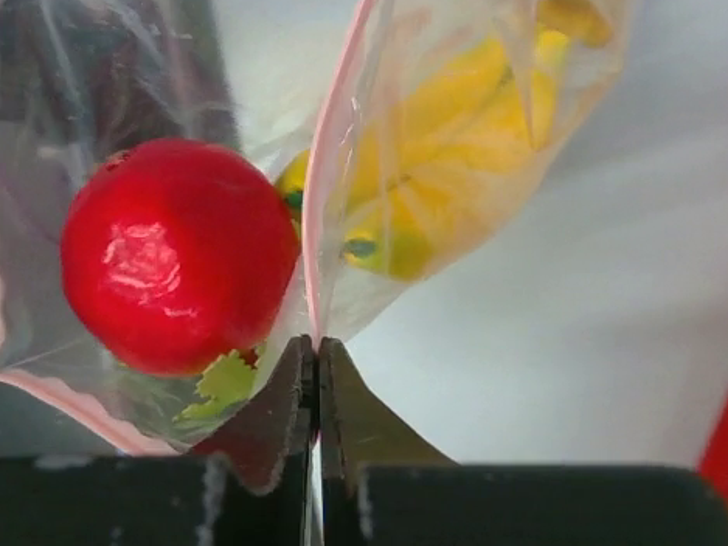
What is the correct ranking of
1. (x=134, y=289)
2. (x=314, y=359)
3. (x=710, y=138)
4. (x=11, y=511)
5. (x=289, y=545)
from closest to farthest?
(x=11, y=511) < (x=289, y=545) < (x=314, y=359) < (x=134, y=289) < (x=710, y=138)

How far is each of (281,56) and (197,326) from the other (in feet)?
1.140

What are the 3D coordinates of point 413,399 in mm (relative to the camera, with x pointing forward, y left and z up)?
(400, -32, -83)

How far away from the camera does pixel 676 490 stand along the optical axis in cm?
3.4

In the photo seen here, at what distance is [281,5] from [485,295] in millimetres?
275

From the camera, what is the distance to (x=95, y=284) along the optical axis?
167 millimetres

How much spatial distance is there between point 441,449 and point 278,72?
298 mm

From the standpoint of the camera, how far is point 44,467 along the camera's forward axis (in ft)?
0.109

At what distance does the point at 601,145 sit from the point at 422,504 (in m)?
0.369

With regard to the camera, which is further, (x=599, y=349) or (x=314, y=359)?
(x=599, y=349)

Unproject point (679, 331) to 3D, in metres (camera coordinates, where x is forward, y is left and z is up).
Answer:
(0.343, -0.173, -0.032)

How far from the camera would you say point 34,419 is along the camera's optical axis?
526mm

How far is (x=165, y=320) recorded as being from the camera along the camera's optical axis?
166 millimetres

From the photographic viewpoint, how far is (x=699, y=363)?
339mm

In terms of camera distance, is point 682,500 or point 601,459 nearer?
point 682,500

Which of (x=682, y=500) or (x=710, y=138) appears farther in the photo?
(x=710, y=138)

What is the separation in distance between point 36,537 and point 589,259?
1.199ft

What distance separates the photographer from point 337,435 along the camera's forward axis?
0.086 metres

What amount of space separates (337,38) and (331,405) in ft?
1.327

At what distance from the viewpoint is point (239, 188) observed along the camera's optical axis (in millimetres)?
182

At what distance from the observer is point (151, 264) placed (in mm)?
163

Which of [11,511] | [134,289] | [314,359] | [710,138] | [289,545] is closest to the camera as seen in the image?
[11,511]

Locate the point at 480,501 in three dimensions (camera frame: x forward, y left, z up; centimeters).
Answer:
(3.3, -0.6, -1.2)
